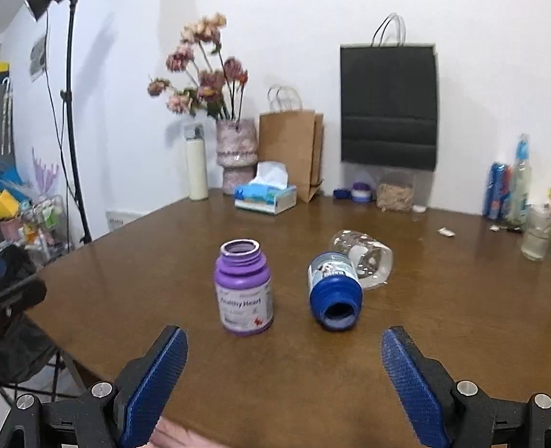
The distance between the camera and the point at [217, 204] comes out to 84.4 cm.
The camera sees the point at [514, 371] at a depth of 21.7 cm.
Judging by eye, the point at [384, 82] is 63.5 cm from the camera.
